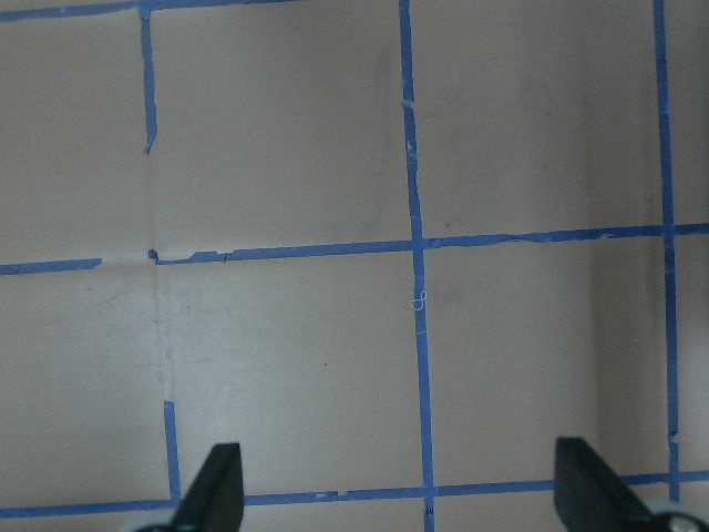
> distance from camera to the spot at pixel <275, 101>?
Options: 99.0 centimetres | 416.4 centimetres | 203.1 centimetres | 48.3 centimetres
48.3 centimetres
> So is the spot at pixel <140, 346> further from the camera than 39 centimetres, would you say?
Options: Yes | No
Yes
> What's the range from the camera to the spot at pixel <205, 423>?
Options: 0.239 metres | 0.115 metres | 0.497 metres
0.497 metres
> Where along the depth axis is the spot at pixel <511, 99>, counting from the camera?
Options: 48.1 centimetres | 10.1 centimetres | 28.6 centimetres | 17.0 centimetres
48.1 centimetres
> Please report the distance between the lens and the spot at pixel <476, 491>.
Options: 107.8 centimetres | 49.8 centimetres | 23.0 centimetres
49.8 centimetres
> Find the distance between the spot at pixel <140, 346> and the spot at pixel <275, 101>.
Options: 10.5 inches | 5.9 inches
10.5 inches
